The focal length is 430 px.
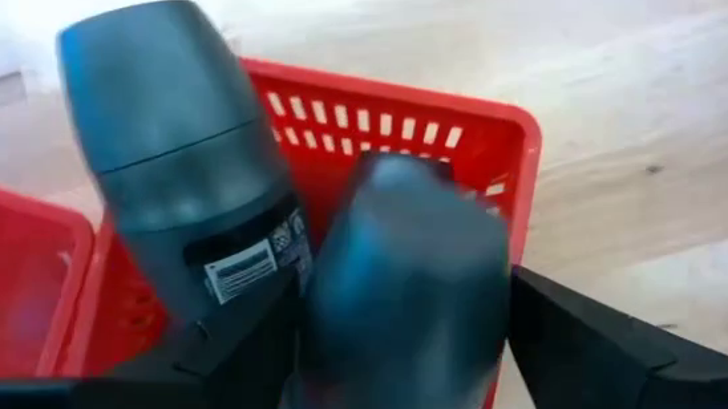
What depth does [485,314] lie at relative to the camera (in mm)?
86

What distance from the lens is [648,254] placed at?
0.166 metres

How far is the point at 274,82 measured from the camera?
0.126m

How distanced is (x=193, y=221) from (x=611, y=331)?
81 millimetres

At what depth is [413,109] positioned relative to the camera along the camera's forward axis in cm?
12.3

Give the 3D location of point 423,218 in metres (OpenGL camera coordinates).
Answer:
(0.012, -0.003, -0.086)

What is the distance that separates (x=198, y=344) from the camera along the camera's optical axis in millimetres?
66

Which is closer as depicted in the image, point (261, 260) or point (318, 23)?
point (261, 260)

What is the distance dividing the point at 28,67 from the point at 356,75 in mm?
147

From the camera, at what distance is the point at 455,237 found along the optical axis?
0.278 feet

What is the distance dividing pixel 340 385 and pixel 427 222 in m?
0.038

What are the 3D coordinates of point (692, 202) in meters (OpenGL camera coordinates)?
(0.128, 0.001, -0.166)

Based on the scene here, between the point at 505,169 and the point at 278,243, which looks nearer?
the point at 278,243

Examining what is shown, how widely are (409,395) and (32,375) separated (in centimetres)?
17.6

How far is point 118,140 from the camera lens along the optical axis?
88mm

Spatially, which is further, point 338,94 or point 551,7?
point 551,7

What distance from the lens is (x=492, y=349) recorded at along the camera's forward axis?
0.298ft

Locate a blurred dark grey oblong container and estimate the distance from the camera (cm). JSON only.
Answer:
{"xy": [403, 284], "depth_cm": 8.0}
